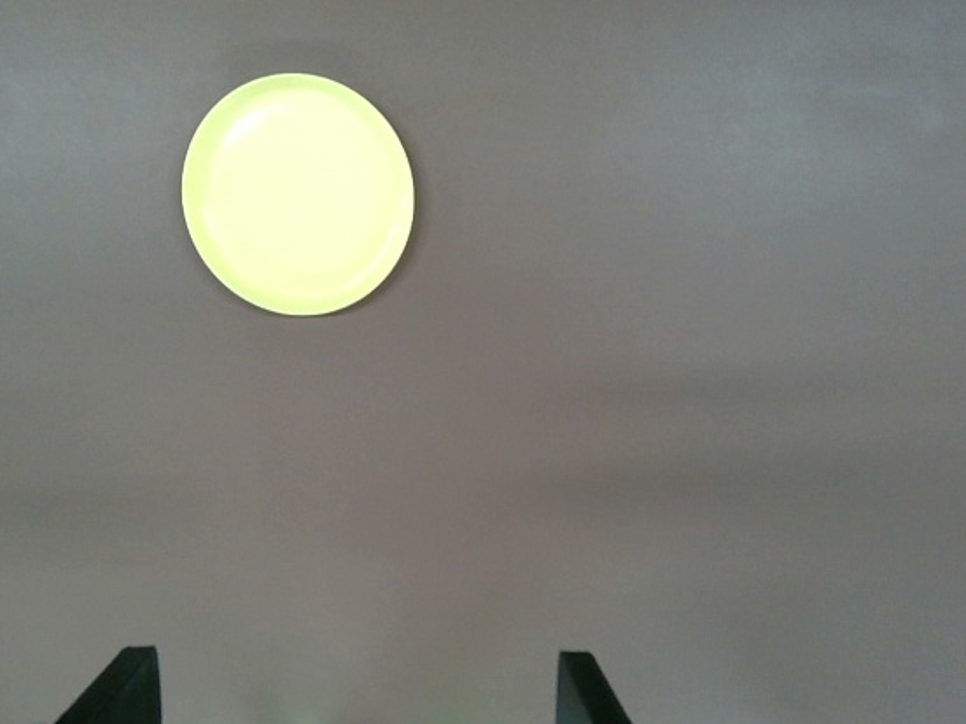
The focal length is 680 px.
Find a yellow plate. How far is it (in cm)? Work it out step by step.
Pixel: (294, 184)
Edge pixels: (298, 74), (298, 313)
Size in pixels = 313 − 74 = 239 px
Actual size ≈ 18.6 cm
Depth = focal length × actual size / size in pixels = 680 × 18.6 / 239 = 52.9 cm
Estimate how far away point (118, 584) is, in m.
0.66
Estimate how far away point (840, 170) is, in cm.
55.6
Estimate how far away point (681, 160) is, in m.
0.55
